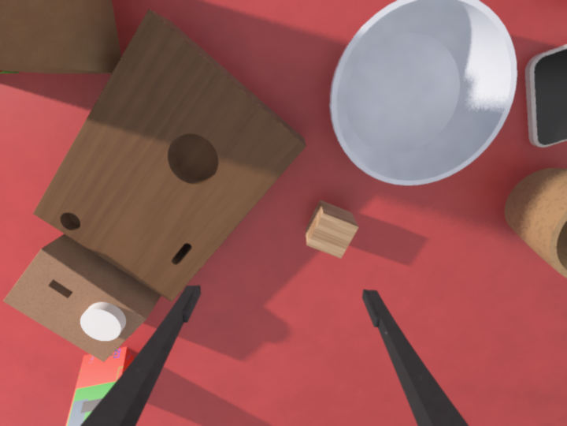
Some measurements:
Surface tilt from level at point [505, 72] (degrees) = 89
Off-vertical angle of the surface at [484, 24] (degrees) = 2
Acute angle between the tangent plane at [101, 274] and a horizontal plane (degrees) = 90
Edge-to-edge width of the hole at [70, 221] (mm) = 16
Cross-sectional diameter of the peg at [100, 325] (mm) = 33
